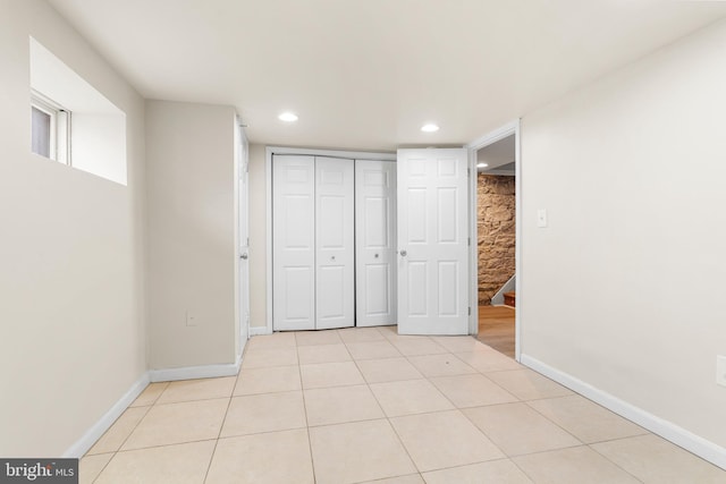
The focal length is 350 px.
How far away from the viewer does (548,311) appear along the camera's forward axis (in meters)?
2.74

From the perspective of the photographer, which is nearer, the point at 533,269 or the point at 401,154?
the point at 533,269

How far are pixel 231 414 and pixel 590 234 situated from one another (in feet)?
8.54

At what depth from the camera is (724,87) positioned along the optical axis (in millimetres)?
1651

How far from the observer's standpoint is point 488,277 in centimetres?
583

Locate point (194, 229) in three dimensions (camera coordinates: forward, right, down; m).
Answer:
(2.70, -1.30, -0.10)

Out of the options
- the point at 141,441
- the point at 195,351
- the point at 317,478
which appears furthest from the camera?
the point at 195,351

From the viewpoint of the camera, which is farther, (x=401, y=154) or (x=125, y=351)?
(x=401, y=154)

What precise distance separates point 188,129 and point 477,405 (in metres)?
2.85

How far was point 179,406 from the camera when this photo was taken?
228cm

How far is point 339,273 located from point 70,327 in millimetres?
2752

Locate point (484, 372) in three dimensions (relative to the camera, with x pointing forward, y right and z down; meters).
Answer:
(2.85, 0.99, 1.06)

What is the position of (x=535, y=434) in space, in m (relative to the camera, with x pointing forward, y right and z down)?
(1.93, 0.95, 1.06)

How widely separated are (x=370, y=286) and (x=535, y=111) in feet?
8.30

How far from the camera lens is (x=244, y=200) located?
3.54 m

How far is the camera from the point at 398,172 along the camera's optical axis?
3.94 meters

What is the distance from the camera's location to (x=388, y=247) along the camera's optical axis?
4328mm

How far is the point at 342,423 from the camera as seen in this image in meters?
2.06

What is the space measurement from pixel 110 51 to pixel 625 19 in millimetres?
2649

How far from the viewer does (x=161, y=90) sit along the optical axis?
2441 mm

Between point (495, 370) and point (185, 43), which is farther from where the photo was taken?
point (495, 370)

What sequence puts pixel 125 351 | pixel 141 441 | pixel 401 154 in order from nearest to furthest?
pixel 141 441 < pixel 125 351 < pixel 401 154

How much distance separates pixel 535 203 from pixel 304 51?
211cm
